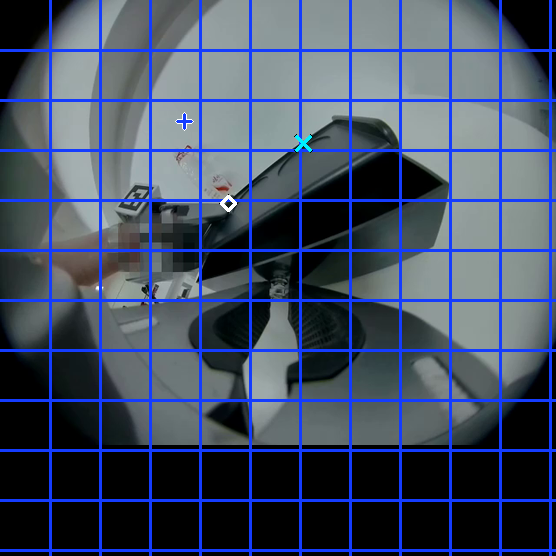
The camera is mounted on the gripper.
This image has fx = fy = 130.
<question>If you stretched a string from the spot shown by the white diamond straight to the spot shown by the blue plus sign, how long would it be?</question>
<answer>Roughly 372 millimetres.</answer>
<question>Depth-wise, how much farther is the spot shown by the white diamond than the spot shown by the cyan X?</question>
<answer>Roughly 65 millimetres.</answer>
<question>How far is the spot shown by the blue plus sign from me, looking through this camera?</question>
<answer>Roughly 316 millimetres.</answer>
